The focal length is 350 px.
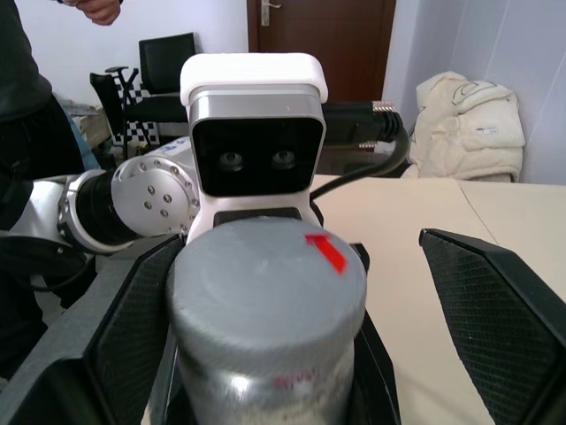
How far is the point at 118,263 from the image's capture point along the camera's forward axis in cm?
7.0

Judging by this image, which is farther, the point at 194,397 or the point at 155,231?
the point at 155,231

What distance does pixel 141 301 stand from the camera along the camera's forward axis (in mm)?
68

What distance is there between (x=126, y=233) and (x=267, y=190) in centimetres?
17.5

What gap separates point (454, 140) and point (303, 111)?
1075 millimetres

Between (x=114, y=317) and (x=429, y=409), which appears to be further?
(x=429, y=409)

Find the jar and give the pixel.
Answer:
(266, 390)

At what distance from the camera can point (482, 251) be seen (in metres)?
0.074

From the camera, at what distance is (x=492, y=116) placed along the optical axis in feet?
3.295

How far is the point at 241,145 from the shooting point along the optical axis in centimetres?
11.1

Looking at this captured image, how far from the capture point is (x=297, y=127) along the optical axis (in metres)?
0.108

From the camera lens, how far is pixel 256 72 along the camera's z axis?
0.109 meters

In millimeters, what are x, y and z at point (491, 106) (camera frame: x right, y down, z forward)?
(636, -308, 1021)

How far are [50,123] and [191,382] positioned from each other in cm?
104.6

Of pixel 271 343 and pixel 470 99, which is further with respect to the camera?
pixel 470 99

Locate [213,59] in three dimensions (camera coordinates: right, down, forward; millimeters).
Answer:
(-20, -48, 111)

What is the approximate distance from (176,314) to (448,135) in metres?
1.152

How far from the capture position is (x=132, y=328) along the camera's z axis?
2.57 inches
